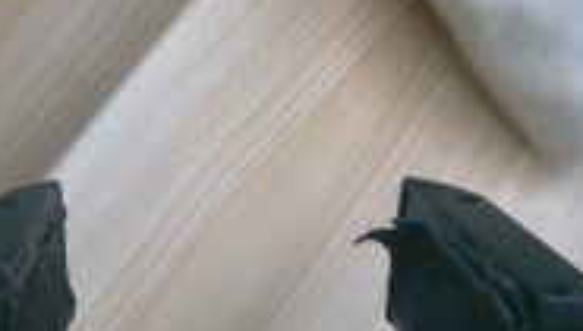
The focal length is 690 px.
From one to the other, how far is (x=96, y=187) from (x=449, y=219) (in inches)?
3.71

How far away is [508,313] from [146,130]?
11.2cm

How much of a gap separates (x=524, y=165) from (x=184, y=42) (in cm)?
9.2

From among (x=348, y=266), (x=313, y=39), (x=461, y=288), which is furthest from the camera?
(x=313, y=39)

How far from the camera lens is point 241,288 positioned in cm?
16.0

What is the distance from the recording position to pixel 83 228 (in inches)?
6.24

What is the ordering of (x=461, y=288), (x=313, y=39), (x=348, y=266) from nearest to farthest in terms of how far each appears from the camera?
(x=461, y=288) < (x=348, y=266) < (x=313, y=39)

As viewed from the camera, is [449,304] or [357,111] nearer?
[449,304]

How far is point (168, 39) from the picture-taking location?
182 mm

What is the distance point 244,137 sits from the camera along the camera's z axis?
17.4 cm

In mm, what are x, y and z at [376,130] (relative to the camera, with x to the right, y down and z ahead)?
(21, -8, 181)

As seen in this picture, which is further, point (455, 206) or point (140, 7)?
point (140, 7)

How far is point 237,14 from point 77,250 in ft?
0.251

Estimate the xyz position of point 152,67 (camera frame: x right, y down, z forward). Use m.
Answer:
(-0.036, -0.025, 0.178)

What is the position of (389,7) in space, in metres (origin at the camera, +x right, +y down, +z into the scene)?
(0.025, -0.042, 0.196)

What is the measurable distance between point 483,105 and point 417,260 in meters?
0.094

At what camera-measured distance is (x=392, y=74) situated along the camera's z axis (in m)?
0.188

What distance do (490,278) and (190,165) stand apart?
9.8 centimetres

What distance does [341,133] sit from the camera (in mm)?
179

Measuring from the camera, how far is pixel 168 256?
0.523 feet

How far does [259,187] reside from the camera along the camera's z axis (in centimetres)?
17.0

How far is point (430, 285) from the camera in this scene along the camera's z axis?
9.9cm

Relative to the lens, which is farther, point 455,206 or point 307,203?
point 307,203
